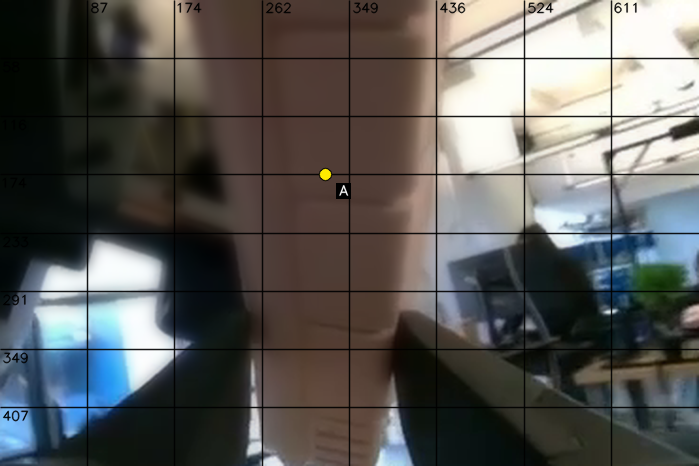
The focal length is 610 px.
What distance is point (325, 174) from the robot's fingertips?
Around 3.7 centimeters to point (325, 174).
